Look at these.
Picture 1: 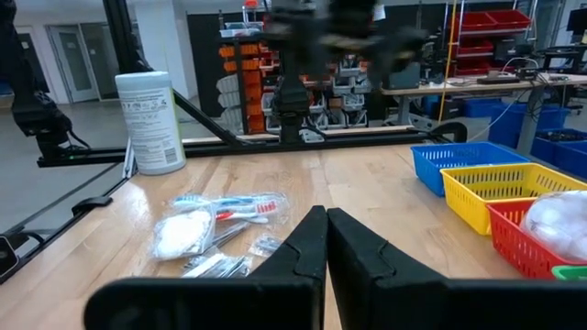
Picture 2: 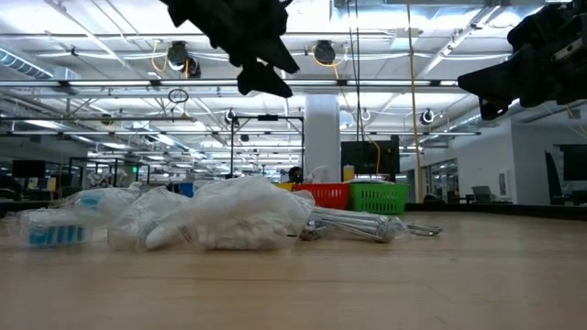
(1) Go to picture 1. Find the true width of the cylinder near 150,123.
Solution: 10.2 cm
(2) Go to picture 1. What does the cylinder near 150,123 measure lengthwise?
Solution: 20.9 cm
